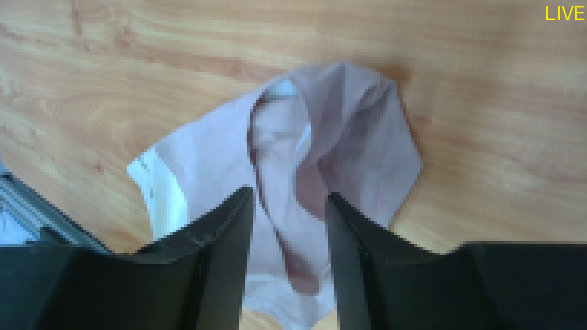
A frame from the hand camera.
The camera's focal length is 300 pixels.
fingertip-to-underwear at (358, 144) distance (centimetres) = 6.1
